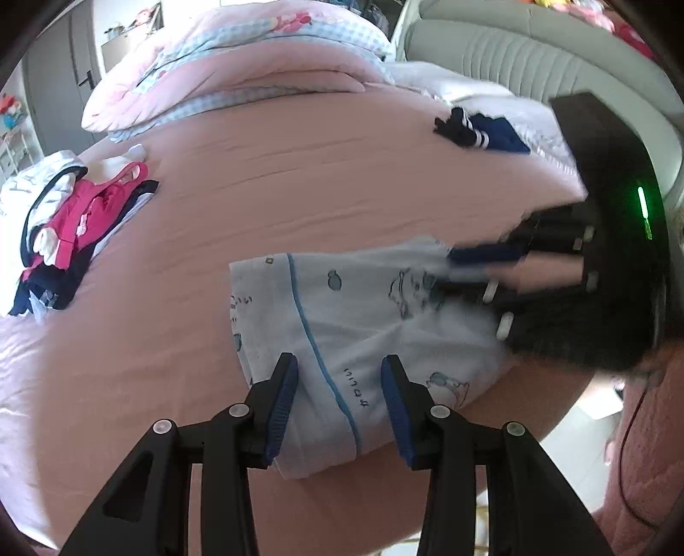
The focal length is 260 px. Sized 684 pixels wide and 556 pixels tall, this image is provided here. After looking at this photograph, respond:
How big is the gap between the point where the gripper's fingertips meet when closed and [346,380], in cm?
1.5

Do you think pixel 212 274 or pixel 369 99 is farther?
pixel 369 99

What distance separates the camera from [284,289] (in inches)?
5.74

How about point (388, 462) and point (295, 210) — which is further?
point (295, 210)

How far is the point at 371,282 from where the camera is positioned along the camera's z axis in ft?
0.50

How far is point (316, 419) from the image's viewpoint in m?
0.10

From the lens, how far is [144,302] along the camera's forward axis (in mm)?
179

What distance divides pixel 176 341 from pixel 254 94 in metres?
0.69

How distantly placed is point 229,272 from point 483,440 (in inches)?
7.75

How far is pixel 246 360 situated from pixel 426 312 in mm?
102

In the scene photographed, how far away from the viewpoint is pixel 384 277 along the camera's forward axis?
0.506 feet

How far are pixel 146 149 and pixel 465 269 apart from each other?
0.67m

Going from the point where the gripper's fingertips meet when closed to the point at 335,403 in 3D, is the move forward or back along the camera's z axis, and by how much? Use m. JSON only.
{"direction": "back", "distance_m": 0.021}

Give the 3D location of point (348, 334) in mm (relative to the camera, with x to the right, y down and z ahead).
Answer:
(5, 22, 135)

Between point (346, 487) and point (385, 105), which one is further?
point (385, 105)

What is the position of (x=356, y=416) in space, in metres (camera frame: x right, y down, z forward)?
(0.008, 0.055, 0.106)

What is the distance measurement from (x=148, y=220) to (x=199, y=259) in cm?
12.7

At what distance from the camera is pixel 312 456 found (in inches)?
3.92

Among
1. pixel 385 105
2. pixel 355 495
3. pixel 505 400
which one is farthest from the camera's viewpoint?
pixel 385 105

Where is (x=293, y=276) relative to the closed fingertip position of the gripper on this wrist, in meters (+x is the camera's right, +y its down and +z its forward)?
(-0.025, -0.043, 0.018)

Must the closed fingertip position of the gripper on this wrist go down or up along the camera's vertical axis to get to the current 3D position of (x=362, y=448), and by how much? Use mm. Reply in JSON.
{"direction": "down", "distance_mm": 37}

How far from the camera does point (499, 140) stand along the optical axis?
1.190 ft

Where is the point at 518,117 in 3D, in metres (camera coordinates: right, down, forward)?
(0.469, -0.450, 0.449)

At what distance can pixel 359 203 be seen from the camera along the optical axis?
0.810ft

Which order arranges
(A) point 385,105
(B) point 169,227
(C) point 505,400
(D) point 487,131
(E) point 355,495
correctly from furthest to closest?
(A) point 385,105 > (D) point 487,131 > (B) point 169,227 > (C) point 505,400 > (E) point 355,495

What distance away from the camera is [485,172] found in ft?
0.99

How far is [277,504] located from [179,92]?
794 mm
